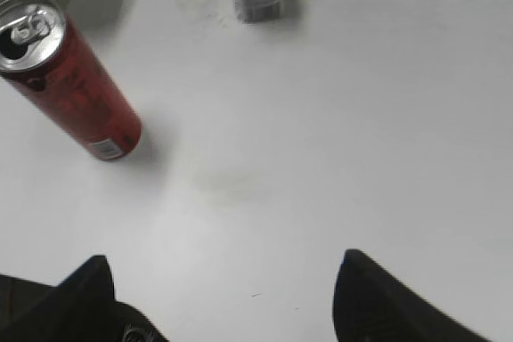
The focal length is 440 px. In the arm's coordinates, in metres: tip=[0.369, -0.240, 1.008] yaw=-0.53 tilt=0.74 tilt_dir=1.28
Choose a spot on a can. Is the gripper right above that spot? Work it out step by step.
Can: pixel (33, 44)
Spot straight below the gripper: (284, 312)
Error right in the picture ≈ -0.125 m
Error up in the picture ≈ 0.148 m
Picture right, in the arm's axes = (cos(yaw), sin(yaw)) = (cos(-0.53), sin(-0.53)) = (0.863, -0.506)
Picture up, in the arm's axes = (-sin(yaw), cos(yaw)) = (0.506, 0.863)
Move = error right × picture right + error up × picture up = -0.125 × (0.863, -0.506) + 0.148 × (0.506, 0.863) = (-0.033, 0.191) m
Target = tip + move = (0.369, -0.240) + (-0.033, 0.191) = (0.336, -0.049) m
Distance to move = √((-0.033)² + 0.191²) = 0.194 m
Lined up (within 0.02 m)? 0.194 ≥ 0.02, so no
